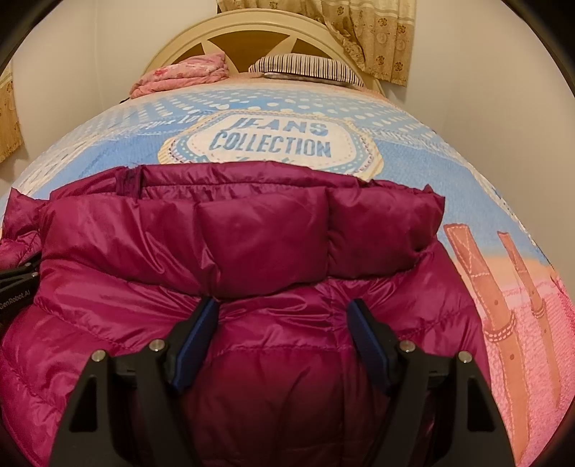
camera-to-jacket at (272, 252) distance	11.0 centimeters.
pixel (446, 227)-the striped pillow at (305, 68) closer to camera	Pixel (446, 227).
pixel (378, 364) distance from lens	6.5 centimeters.
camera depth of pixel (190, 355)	7.1 centimeters.
